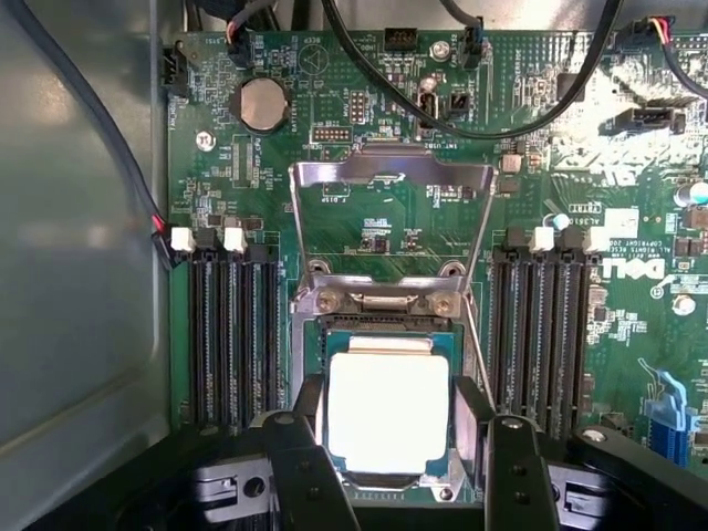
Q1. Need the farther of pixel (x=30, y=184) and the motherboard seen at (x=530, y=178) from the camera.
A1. The motherboard seen at (x=530, y=178)

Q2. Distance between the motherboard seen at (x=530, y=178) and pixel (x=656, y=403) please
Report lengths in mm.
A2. 106 millimetres

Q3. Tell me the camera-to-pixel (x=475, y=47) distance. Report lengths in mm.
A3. 158 millimetres

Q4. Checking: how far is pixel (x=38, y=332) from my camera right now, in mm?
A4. 117 millimetres

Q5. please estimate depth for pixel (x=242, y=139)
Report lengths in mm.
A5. 180 millimetres

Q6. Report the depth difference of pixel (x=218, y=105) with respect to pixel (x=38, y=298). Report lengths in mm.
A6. 63 millimetres

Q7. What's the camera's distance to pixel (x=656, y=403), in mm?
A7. 176 millimetres

